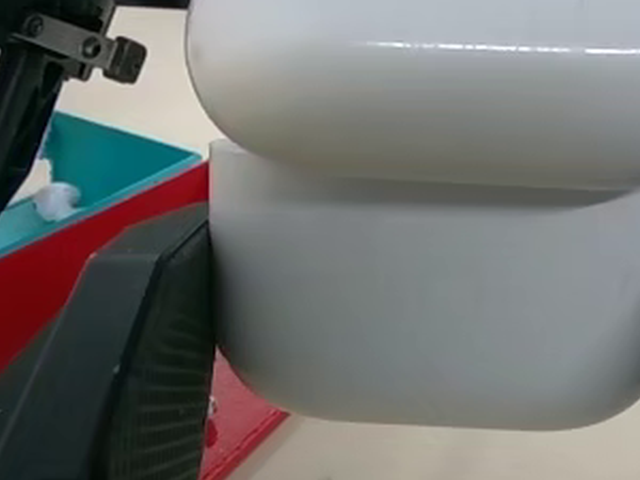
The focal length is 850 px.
Input: How far does the white case at (470,180) lie from the point of view of this shot?
[A] 16.4 cm
[B] 7.8 cm
[C] 3.7 cm
[D] 1.8 cm
Output: B
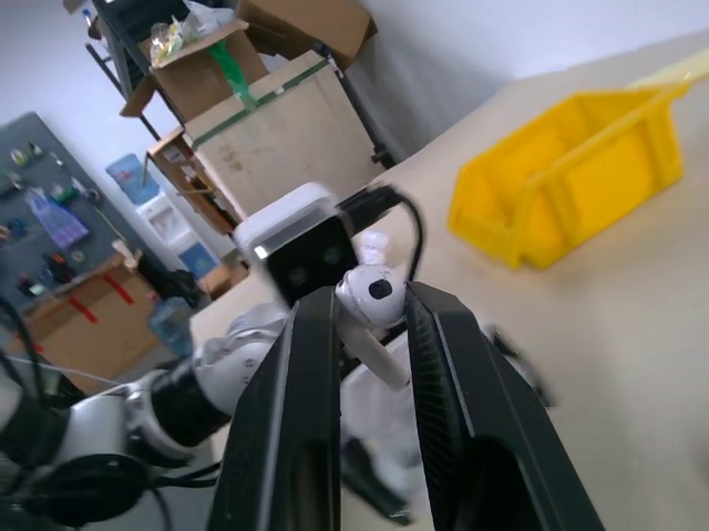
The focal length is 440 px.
Input: How far does the single earbud at (374,305) lie from the point of view of this shot?
[A] 6.1 cm
[B] 9.7 cm
Output: B
